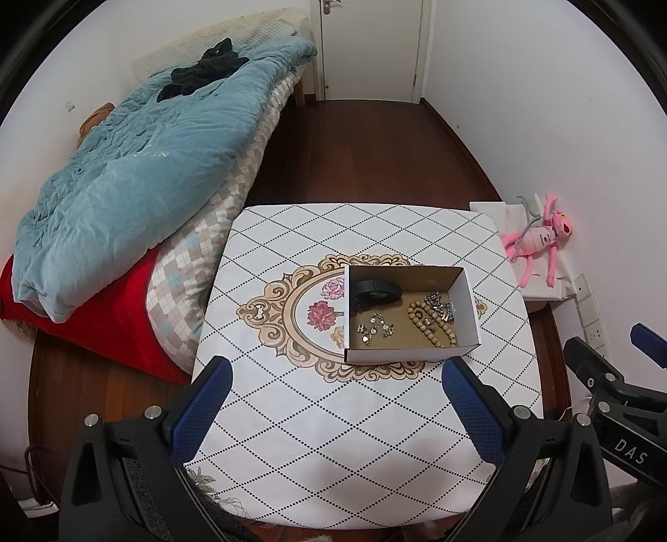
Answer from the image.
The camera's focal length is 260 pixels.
Operator: Camera-to-point [298, 132] range in mm? Answer in JSON.
Robot: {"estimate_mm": 1527}
Operator: Which of point [425, 195] or point [247, 134] is the shorter distance from the camera? Answer in JSON.
Robot: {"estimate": "point [247, 134]"}
Operator: Camera distance of point [441, 462] in mm? Answer in JSON.
Robot: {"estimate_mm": 273}
Operator: Looking at this photo, what's the depth of point [501, 375] in mm? Answer in JSON.
Robot: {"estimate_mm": 330}
Operator: What's the z-distance of point [451, 100] from the camera in mm? Answer in JSON.
Robot: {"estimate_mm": 1331}
